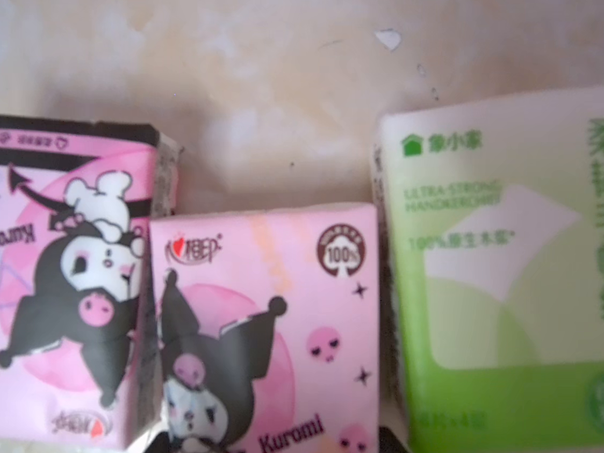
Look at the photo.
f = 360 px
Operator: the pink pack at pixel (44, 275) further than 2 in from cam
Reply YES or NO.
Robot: YES
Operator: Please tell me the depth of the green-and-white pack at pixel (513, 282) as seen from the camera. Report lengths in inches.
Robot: 3.1
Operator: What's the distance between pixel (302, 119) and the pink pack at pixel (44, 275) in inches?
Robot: 3.1
